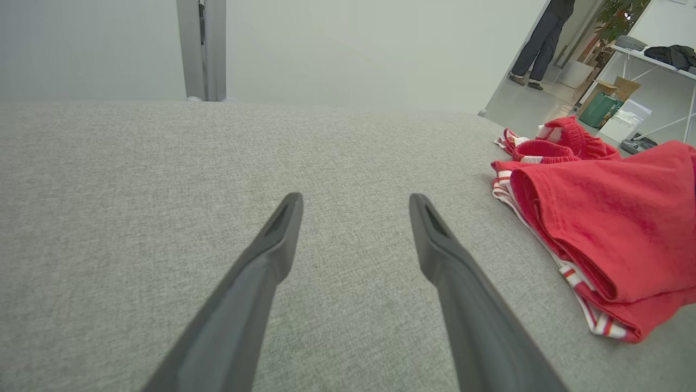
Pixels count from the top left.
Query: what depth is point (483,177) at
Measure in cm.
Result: Looks like 29.6 centimetres.
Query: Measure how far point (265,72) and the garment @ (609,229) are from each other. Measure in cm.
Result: Close to 61.8 centimetres.
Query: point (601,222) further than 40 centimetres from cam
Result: No
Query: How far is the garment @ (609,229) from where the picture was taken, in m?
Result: That's 0.222 metres.
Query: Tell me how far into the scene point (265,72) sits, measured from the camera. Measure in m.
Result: I'd say 0.578 metres.
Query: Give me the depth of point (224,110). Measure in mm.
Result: Point (224,110) sits about 276 millimetres away.
